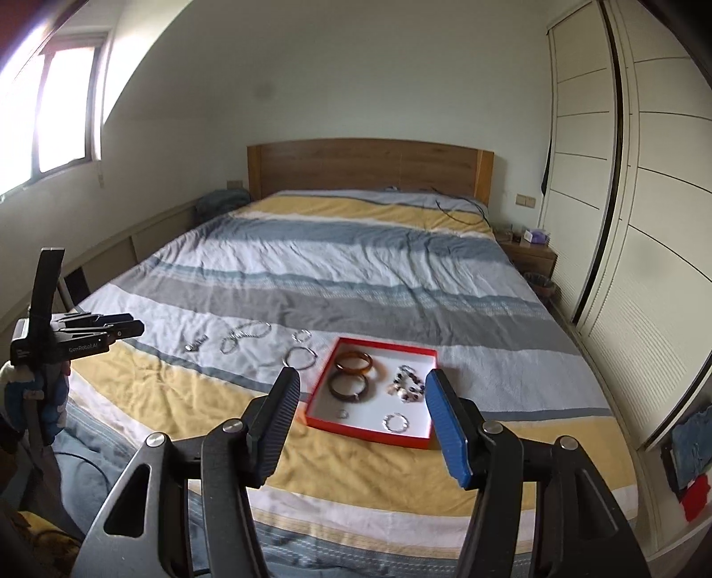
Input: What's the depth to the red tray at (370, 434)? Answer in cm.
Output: It's about 38.8cm away.
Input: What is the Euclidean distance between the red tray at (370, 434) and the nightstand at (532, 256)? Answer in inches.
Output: About 67.5in, straight-line.
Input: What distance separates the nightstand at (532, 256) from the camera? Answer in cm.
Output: About 157.3cm from the camera.
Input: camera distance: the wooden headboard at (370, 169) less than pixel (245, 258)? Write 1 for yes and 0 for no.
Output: 0
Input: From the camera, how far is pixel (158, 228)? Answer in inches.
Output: Roughly 61.2in.
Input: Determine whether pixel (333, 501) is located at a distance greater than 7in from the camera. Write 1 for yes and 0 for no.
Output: 1
